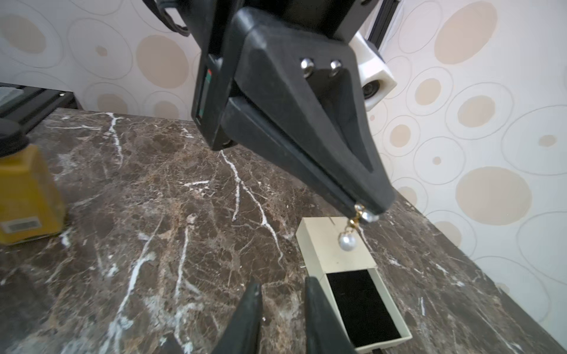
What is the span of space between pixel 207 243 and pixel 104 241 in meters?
0.11

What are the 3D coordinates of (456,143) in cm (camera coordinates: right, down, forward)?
(37.7, -6.6, 42.8)

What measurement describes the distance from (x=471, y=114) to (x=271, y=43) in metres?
0.52

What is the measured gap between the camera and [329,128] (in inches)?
3.06

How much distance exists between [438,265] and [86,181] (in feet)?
1.81

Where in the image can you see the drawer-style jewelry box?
(335, 245)

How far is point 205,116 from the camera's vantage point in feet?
0.35

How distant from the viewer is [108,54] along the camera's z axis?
1.371ft

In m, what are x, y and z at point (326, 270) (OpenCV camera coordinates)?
(0.050, 0.100, 0.226)

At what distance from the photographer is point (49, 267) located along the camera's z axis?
7.45 inches

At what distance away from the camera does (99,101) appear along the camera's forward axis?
0.46 metres

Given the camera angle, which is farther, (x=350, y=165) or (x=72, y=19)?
(x=72, y=19)

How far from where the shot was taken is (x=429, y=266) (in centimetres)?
32.5

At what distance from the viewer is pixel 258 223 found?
0.975 feet

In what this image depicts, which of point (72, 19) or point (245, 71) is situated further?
point (72, 19)

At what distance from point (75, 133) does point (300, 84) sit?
452mm

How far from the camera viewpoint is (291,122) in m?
0.08

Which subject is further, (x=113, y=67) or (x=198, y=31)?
(x=113, y=67)
